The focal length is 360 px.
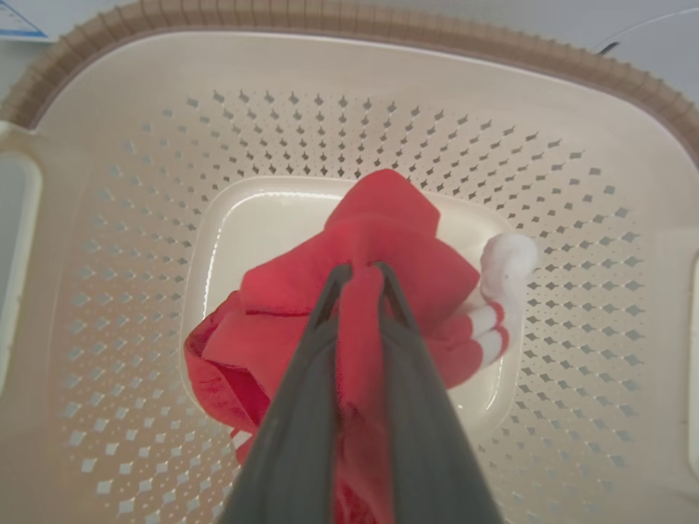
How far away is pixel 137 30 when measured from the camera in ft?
0.46

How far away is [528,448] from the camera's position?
0.23 meters

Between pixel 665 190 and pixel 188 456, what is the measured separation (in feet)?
0.97

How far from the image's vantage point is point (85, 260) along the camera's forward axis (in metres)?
0.18

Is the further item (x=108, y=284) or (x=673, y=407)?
(x=108, y=284)

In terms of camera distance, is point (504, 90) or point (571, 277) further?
point (571, 277)

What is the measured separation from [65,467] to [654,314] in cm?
28.8

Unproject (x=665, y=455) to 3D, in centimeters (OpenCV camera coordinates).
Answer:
(14.6, 9.0, 15.2)

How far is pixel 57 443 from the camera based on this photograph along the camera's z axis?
0.16 metres

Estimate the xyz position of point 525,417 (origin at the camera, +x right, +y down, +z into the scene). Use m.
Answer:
(0.123, 0.109, 0.243)

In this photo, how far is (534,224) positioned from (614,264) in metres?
0.07

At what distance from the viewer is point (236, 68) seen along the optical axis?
173 millimetres

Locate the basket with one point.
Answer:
[416, 138]

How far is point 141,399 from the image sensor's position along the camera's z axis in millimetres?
216

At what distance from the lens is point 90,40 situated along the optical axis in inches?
5.28

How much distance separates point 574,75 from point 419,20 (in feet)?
0.23

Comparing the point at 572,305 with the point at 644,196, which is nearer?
the point at 644,196

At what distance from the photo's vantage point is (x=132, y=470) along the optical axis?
190 millimetres

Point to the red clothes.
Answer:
[380, 233]
